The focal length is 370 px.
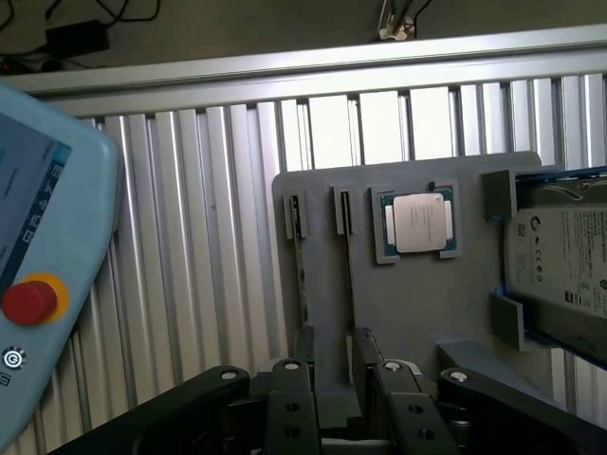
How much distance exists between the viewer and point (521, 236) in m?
0.259

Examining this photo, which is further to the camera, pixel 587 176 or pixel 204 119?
pixel 204 119

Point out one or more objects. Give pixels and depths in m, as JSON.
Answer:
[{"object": "ram", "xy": [303, 284], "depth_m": 0.288}, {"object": "red button", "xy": [34, 300], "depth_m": 0.245}, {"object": "grey holder", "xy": [417, 312], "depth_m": 0.292}]

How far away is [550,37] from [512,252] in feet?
0.566

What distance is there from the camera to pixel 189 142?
0.972 feet

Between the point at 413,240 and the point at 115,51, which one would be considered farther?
the point at 115,51

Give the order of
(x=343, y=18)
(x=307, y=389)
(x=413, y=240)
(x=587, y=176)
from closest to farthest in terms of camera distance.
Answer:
(x=307, y=389)
(x=587, y=176)
(x=413, y=240)
(x=343, y=18)

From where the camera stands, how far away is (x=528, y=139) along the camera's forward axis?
293 millimetres

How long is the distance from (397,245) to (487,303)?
8.9 centimetres

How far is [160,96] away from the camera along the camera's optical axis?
0.294m

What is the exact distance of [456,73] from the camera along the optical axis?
291 millimetres

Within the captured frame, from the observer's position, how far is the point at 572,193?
0.209 meters

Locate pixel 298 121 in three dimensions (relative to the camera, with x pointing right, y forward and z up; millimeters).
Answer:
(-3, 295, 87)

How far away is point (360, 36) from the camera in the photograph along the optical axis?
1120 millimetres

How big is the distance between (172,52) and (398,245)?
44.73 inches

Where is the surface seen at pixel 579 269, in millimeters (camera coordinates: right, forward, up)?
(155, 207, -21)

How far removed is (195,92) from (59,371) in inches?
10.00

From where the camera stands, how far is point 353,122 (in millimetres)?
296
